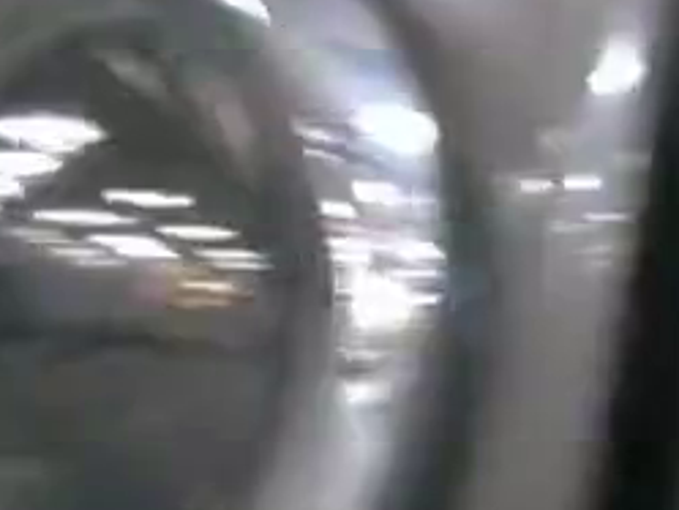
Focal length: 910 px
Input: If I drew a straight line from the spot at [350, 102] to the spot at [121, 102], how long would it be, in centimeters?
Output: 16 cm
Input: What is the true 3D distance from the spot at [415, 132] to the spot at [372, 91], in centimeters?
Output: Close to 4 cm.
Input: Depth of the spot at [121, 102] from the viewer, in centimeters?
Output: 64 cm from the camera.
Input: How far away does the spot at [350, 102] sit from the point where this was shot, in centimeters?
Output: I'd estimate 58 cm.
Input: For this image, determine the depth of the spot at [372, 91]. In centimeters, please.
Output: It's 57 cm away.
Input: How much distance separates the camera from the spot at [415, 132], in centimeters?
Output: 57 cm or so.
